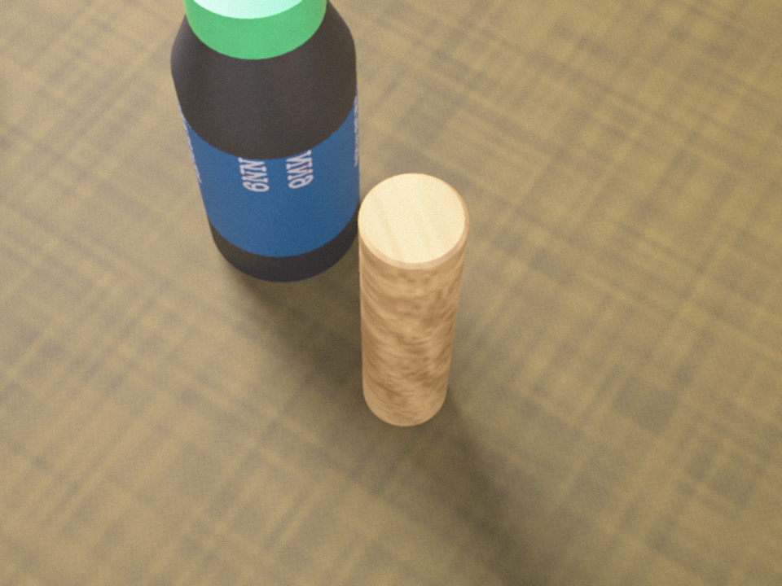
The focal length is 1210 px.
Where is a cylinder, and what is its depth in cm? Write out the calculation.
Position in the image: (410, 294)
Opposite edges: (361, 299), (458, 299)
Span in pixels = 458 − 361 = 97 px
Real span ≈ 2.1 cm
Depth = focal length × real span / span in pixels = 1210 × 2.1 / 97 = 26.2 cm
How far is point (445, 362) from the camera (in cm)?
28.5
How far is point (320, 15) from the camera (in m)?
0.253
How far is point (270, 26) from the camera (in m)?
0.243
